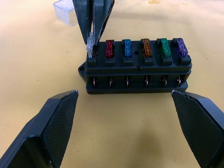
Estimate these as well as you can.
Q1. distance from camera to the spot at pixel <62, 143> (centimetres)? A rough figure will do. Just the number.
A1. 7

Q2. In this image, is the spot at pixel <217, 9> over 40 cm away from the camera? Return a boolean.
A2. false

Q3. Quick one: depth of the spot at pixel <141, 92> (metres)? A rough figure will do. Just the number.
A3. 0.13

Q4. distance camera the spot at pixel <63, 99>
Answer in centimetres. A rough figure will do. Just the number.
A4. 8

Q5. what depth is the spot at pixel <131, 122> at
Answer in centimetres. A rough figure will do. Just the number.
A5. 11

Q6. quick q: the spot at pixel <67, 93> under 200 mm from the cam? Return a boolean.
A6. true

